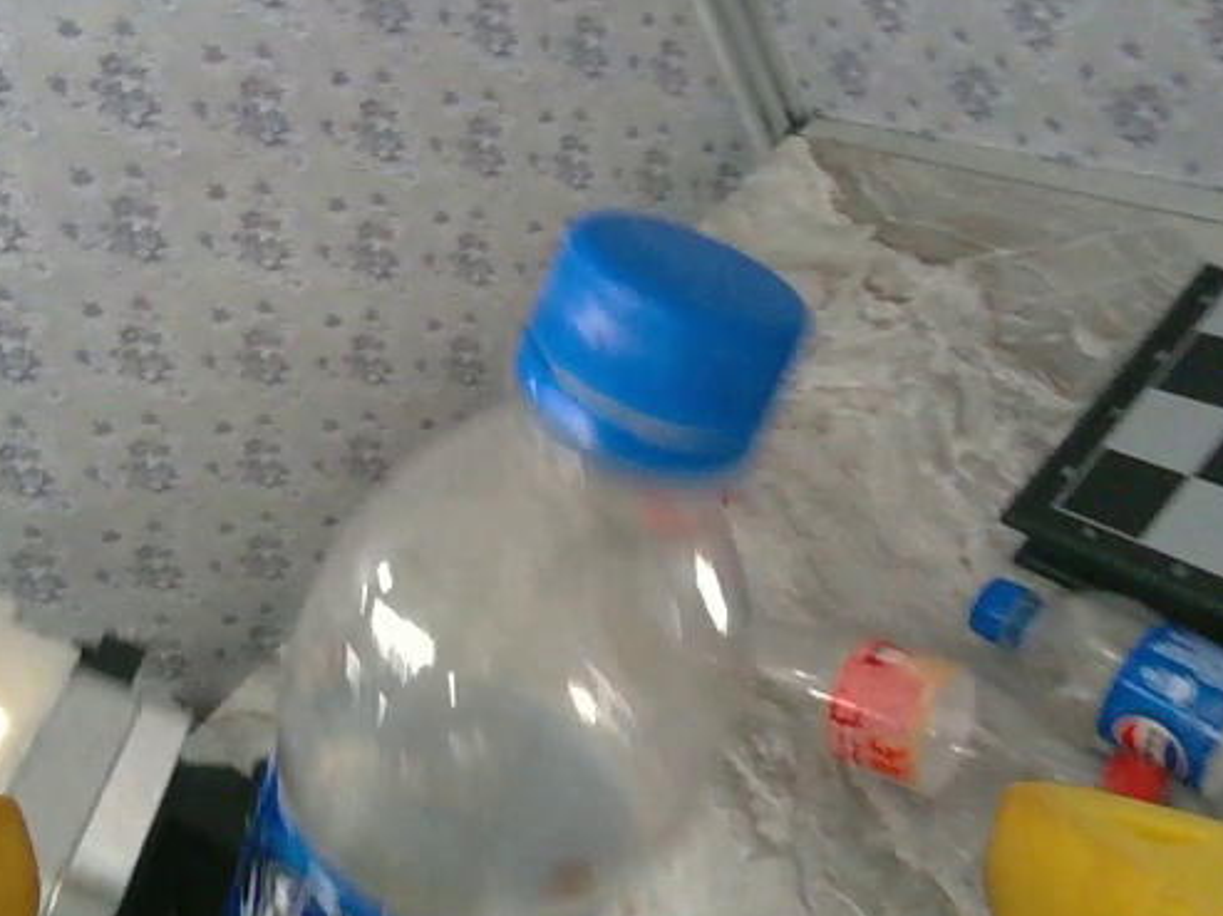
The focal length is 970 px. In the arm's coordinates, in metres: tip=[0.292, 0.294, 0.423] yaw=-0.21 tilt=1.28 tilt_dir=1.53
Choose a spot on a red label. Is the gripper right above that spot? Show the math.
Red label: at (916, 713)
Going straight down, the gripper lands: below the picture
Offset right in the picture: about 0.016 m
Offset up in the picture: about 0.181 m
Picture right, in the arm's axes = (cos(yaw), sin(yaw)) = (cos(-0.21), sin(-0.21)) = (0.978, -0.208)
Picture up, in the arm's axes = (-sin(yaw), cos(yaw)) = (0.208, 0.978)
Move = offset right * picture right + offset up * picture up = 0.016 * (0.978, -0.208) + 0.181 * (0.208, 0.978) = (0.053, 0.174) m
Goal = tip + move = (0.292, 0.294) + (0.053, 0.174) = (0.345, 0.468) m
Length of the move = sqrt(0.053^2 + 0.174^2) = 0.182 m
Lined up (within 0.02 m)? 0.182 >= 0.02, so no
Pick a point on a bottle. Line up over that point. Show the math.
Bottle: at (537, 693)
Going straight down, the gripper lands: below the picture
Offset right in the picture: about -0.002 m
Offset up in the picture: about 0.022 m
Picture right, in the arm's axes = (cos(yaw), sin(yaw)) = (cos(-0.21), sin(-0.21)) = (0.978, -0.208)
Picture up, in the arm's axes = (-sin(yaw), cos(yaw)) = (0.208, 0.978)
Move = offset right * picture right + offset up * picture up = -0.002 * (0.978, -0.208) + 0.022 * (0.208, 0.978) = (0.003, 0.022) m
Goal = tip + move = (0.292, 0.294) + (0.003, 0.022) = (0.295, 0.316) m
Length of the move = sqrt(0.003^2 + 0.022^2) = 0.022 m
Lined up already (within 0.02 m)? 0.022 >= 0.02, so no
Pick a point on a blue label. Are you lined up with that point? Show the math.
Blue label: at (1164, 706)
Going straight down, the gripper lands: below the picture
Offset right in the picture: about 0.104 m
Offset up in the picture: about 0.158 m
Picture right, in the arm's axes = (cos(yaw), sin(yaw)) = (cos(-0.21), sin(-0.21)) = (0.978, -0.208)
Picture up, in the arm's axes = (-sin(yaw), cos(yaw)) = (0.208, 0.978)
Move = offset right * picture right + offset up * picture up = 0.104 * (0.978, -0.208) + 0.158 * (0.208, 0.978) = (0.135, 0.133) m
Goal = tip + move = (0.292, 0.294) + (0.135, 0.133) = (0.427, 0.427) m
Length of the move = sqrt(0.135^2 + 0.133^2) = 0.190 m
Lined up (within 0.02 m)? 0.190 >= 0.02, so no
